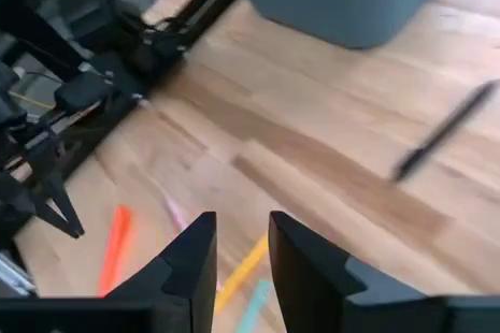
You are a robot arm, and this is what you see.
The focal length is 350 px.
I'm the arm. In my wrist camera, how far is the dark pencil at 483,93 above or below where I'm pointing in millimeters? Just the number. Positive means down. -1
if the hand moves 100 mm straight ahead, does it still fall short of the dark pencil at 483,93 Yes.
how far in front of the tool tip is the orange pencil at 123,213, along the approach
(in millimeters) Just the number. 333
If the gripper were to line up with the orange pencil at 123,213, would it shift left or right? left
